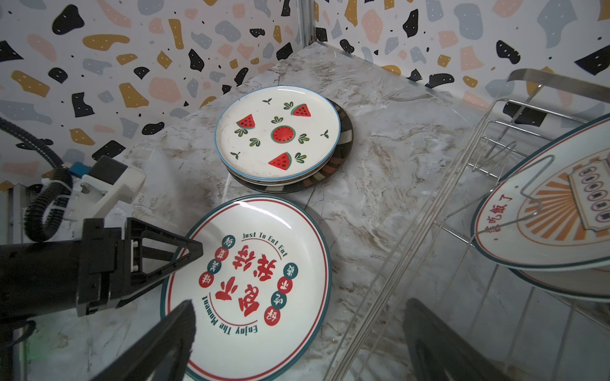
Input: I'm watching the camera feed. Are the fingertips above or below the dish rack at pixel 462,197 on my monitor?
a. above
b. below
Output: b
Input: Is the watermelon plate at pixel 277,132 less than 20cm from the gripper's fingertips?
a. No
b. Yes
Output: a
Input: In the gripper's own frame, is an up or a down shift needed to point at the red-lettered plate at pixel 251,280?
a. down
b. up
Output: a
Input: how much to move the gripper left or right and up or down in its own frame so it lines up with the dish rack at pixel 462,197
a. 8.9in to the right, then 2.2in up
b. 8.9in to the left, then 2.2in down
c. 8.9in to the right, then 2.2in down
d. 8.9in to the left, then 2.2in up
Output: c
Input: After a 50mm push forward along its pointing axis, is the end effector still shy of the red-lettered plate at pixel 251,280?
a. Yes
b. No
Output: a
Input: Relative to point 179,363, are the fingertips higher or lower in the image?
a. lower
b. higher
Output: b
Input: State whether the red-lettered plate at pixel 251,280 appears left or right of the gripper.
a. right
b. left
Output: b
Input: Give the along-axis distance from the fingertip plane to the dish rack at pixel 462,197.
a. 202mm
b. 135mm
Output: a
